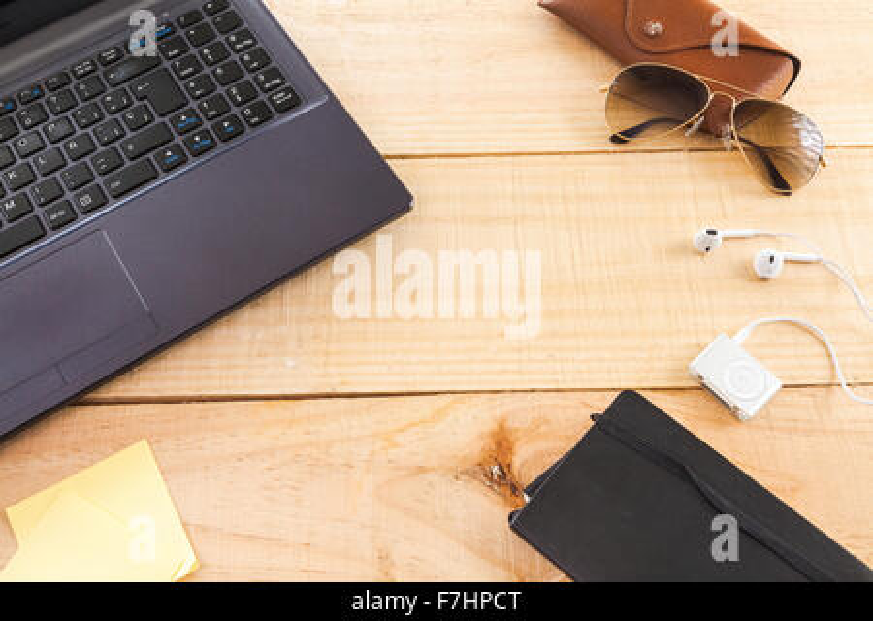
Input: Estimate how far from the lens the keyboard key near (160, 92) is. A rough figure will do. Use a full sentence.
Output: Relative to the camera, the keyboard key near (160, 92) sits at a depth of 63 cm.
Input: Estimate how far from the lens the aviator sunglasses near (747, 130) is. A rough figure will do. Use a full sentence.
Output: Relative to the camera, the aviator sunglasses near (747, 130) sit at a depth of 65 cm.
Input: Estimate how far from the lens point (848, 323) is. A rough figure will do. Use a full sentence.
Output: Relative to the camera, point (848, 323) sits at a depth of 62 cm.
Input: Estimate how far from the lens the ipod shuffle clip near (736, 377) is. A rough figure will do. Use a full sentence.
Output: Relative to the camera, the ipod shuffle clip near (736, 377) sits at a depth of 60 cm.
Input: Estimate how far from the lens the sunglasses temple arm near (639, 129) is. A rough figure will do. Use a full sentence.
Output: Relative to the camera, the sunglasses temple arm near (639, 129) sits at a depth of 66 cm.
